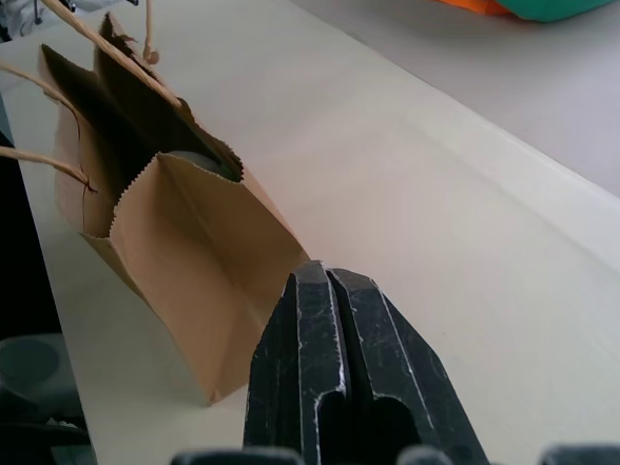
So how far is the spot at (195, 365) from the spot at (321, 363) in centimetres?
Around 16.1 cm

Give me the depth of the spot at (195, 365). Use centimetres.
Around 20.3 cm

Which object lies further away from the lens, the spot at (144, 205) or the spot at (151, 409)?
The spot at (151, 409)

Could you estimate how far the spot at (304, 317) is from the camera in centimetres?
Around 6.8 cm

Could you check which is nearer to the camera, the spot at (197, 281) or the spot at (321, 363)?
The spot at (321, 363)

How far off is the spot at (144, 205) from the spot at (304, 317) in centimetres?
Around 12.2 cm

